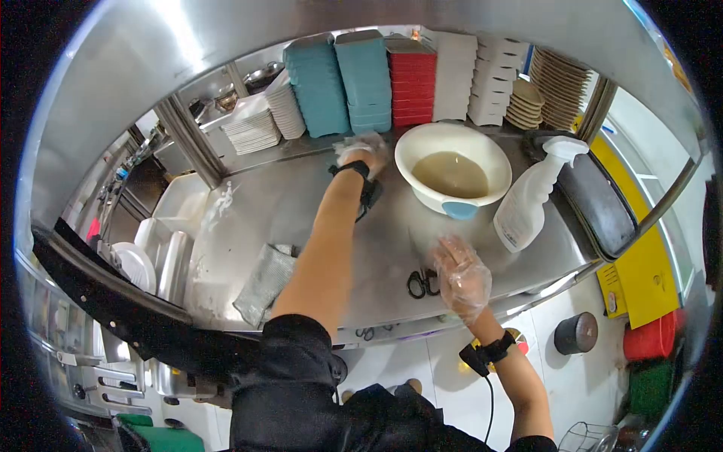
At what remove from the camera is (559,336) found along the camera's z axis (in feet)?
3.551

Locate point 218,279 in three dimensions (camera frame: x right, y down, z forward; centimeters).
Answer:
(-34.4, 10.6, 44.8)

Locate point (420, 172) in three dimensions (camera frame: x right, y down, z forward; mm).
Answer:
(123, -141, 518)

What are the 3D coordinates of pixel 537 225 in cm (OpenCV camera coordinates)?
(31.2, -1.5, 34.0)

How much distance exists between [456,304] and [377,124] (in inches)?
21.08

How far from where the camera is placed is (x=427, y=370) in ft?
3.824

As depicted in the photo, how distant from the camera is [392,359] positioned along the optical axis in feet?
4.047

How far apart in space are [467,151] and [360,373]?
4.172 feet

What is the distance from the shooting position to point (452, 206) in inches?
15.15

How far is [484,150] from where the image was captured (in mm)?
496

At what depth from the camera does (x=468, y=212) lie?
0.378 m

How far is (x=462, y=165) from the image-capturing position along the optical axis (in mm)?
498

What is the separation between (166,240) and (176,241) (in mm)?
188

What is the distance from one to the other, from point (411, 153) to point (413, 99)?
200 millimetres

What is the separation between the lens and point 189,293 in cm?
43.0

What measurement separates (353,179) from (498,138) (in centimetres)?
60.7

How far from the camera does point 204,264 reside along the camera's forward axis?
0.465 m
